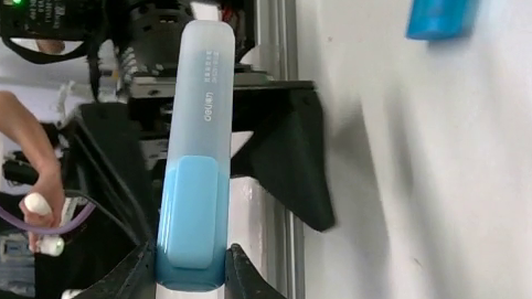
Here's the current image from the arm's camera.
Hey, how wide's the blue pen @ x=191, y=255 (cm)? Roughly is fine. Format: JSON
=> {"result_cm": 2}
Is it the blue pen @ x=191, y=255 or the highlighter @ x=444, y=4 that's farther from the camera? Format: JSON
=> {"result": "highlighter"}
